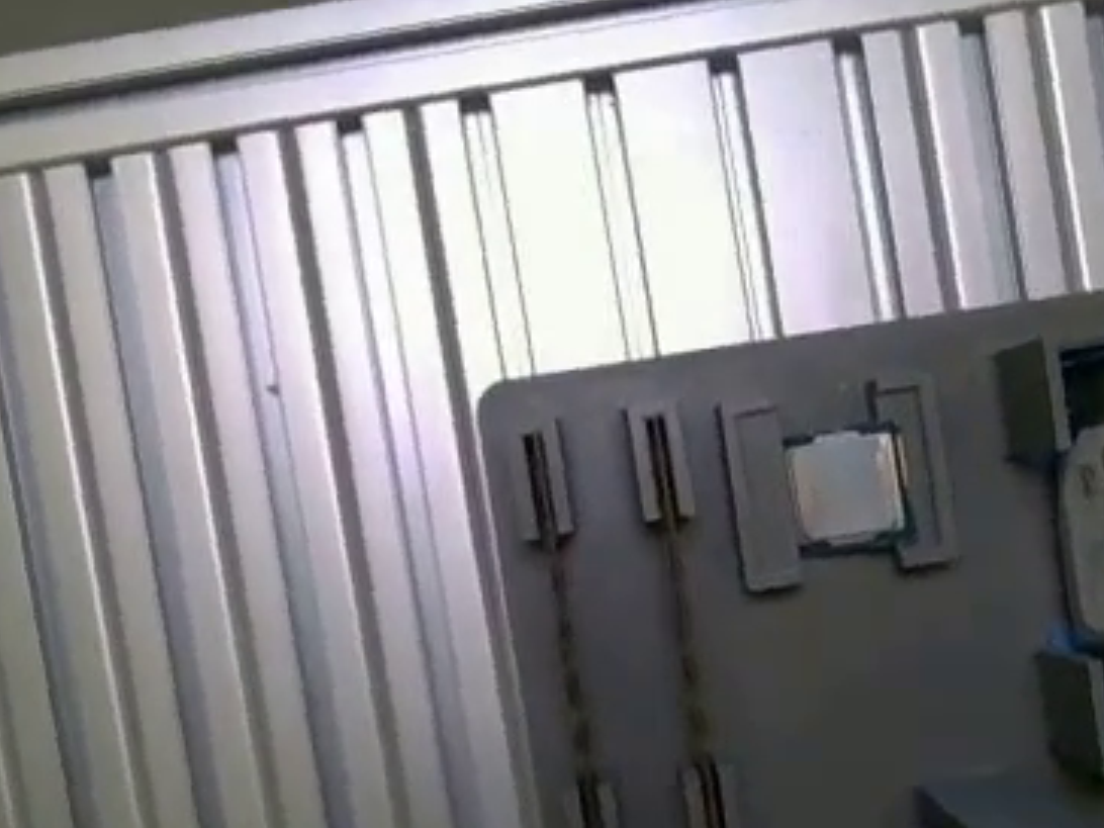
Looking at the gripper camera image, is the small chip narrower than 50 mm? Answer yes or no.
yes
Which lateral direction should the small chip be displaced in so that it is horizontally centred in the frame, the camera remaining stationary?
left
